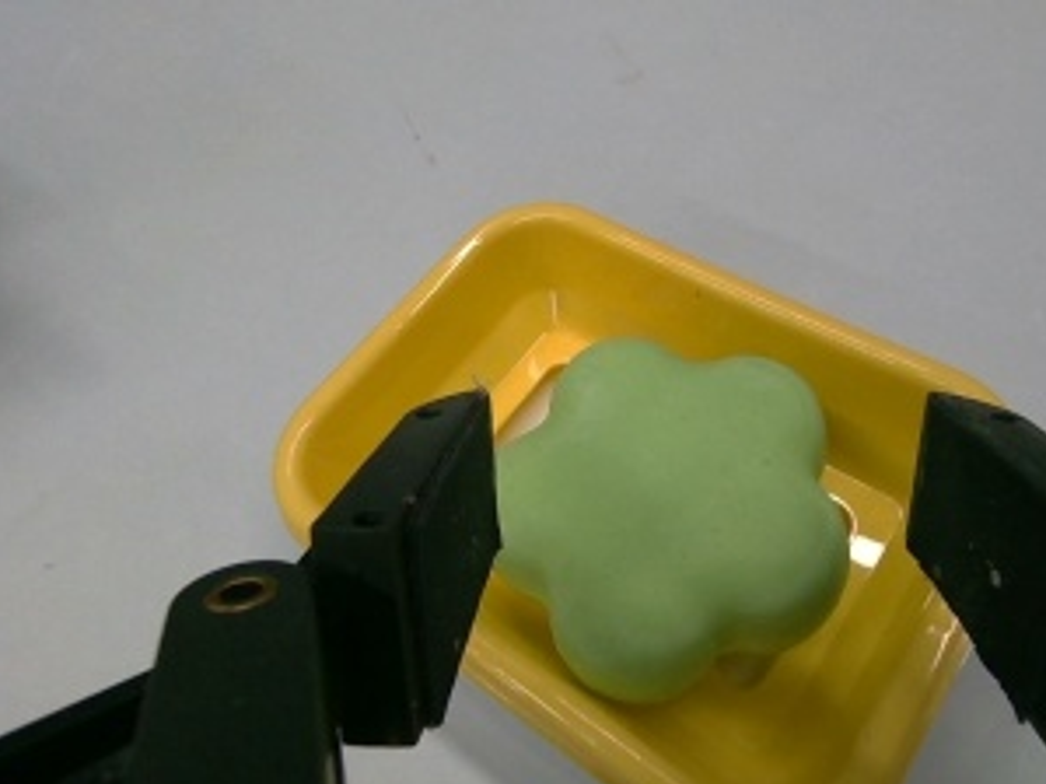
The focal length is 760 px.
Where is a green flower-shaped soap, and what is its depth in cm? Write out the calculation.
Location: (669, 509)
Edges: (673, 355), (673, 698)
Span in the image = 698 - 355 = 343 px
True span ≈ 5.9 cm
Distance from the camera = focal length · true span / span in the image = 760 · 5.9 / 343 = 13.1 cm
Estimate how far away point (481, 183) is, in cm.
23.6
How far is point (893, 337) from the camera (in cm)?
18.8
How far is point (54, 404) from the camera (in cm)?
21.4
